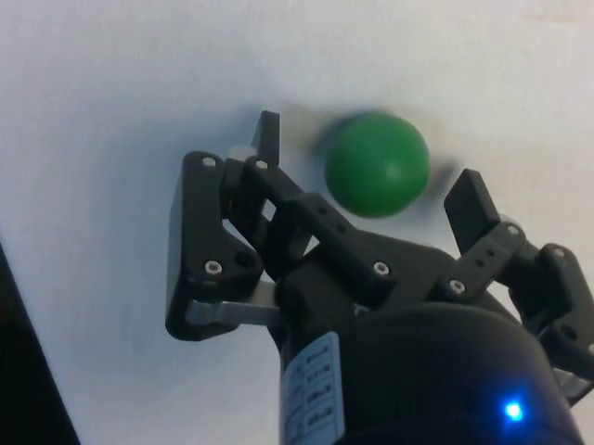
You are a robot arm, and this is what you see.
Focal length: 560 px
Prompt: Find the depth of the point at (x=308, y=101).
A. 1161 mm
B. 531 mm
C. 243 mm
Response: C

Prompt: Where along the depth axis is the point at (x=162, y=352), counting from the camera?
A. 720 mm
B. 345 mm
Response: B

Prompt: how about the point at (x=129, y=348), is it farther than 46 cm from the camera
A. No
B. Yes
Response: A

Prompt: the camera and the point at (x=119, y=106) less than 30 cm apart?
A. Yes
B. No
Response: A

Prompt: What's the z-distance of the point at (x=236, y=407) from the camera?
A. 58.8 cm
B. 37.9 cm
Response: B

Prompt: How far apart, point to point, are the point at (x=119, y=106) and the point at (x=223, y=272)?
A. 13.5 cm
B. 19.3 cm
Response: A

